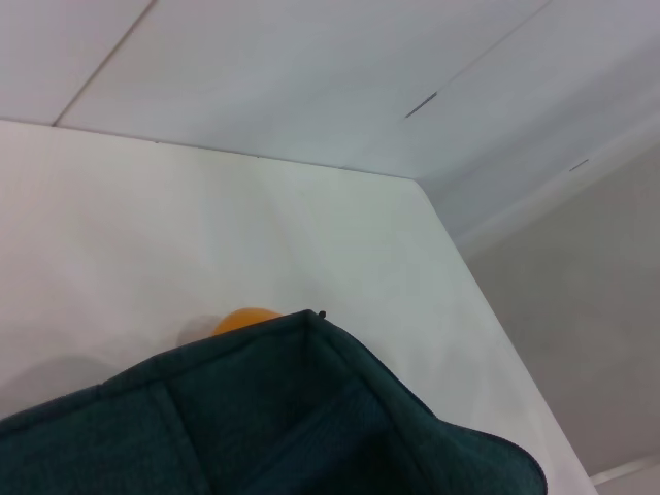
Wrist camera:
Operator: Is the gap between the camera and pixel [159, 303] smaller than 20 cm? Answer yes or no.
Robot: No
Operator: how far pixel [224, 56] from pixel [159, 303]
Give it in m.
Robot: 0.189 m
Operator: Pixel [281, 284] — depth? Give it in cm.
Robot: 56.8 cm
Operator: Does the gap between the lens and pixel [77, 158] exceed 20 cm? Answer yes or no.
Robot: Yes
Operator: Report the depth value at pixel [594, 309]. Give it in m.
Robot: 1.557 m
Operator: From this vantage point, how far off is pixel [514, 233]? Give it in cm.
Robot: 161.9 cm
